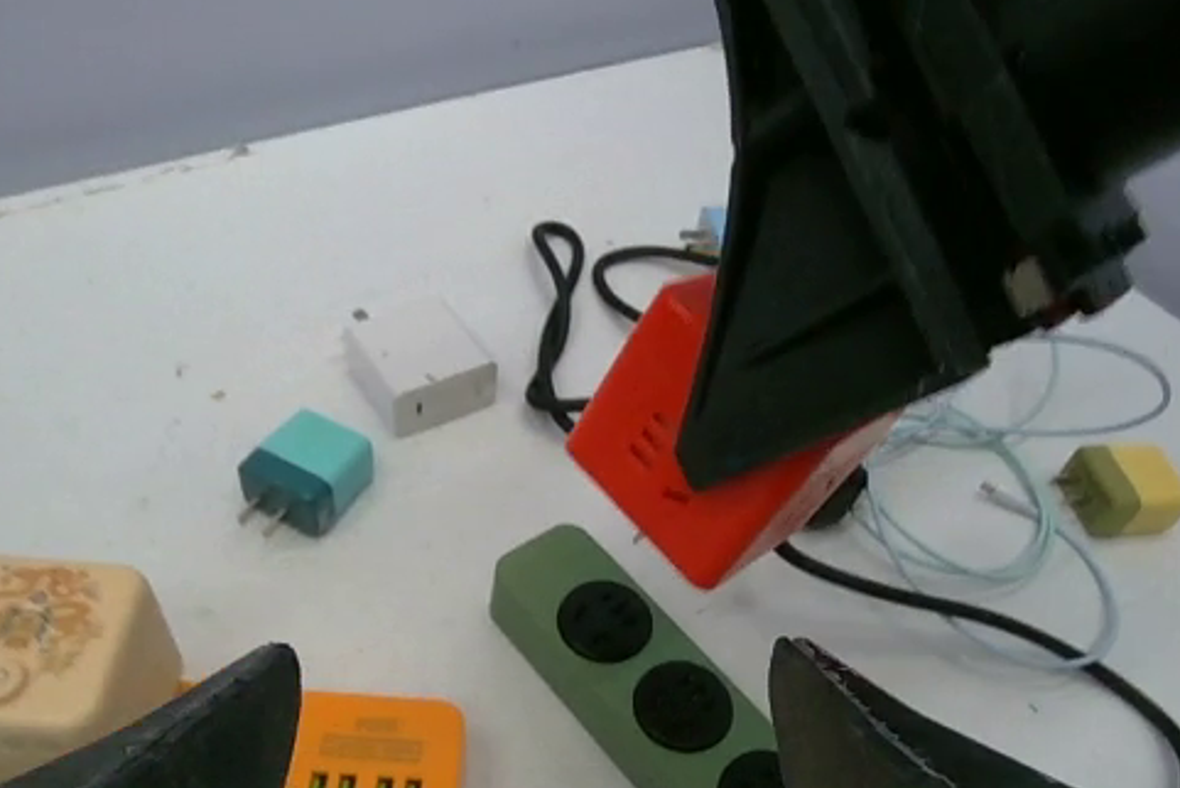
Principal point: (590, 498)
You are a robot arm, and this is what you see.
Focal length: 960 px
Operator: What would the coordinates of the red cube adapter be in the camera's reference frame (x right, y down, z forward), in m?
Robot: 0.032, 0.007, 0.238
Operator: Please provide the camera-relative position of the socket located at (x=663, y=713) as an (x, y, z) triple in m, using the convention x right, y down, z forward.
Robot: 0.026, 0.077, 0.344
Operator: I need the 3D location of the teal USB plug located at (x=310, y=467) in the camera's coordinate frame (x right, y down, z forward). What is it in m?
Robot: -0.117, -0.013, 0.401
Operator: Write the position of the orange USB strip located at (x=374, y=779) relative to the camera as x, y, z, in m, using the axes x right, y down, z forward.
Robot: -0.071, 0.093, 0.316
